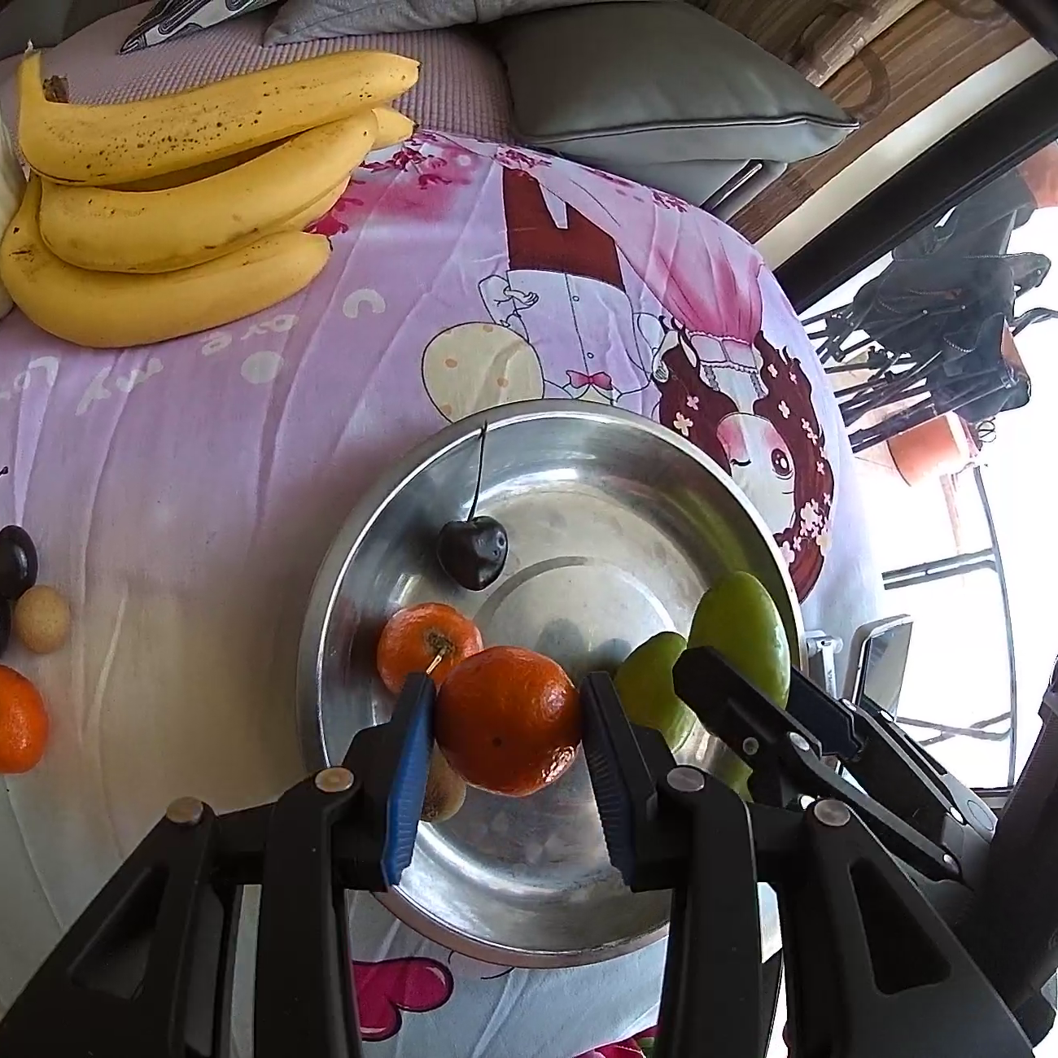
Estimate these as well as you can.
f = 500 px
The orange at (507, 718), when compared with the cartoon-printed pink cloth at (181, 483) in the photo, sits on the right.
To get the steel bowl at (620, 519) to the position of the orange at (507, 718), move it in camera terms 55 mm to the left, 54 mm down and 129 mm back.
Pushing the small tan round fruit at (444, 791) to the orange at (507, 718) moves it, in depth from the camera, closer
If the small tan round fruit at (444, 791) were picked up and set down at the steel bowl at (620, 519), it would have traveled across the image to the right.
Looking at the image, the steel bowl at (620, 519) is positioned relative to the small tan round fruit at (444, 791) in this vertical direction: up.
Distance to the camera of the cartoon-printed pink cloth at (181, 483), compared with the orange at (507, 718): farther.
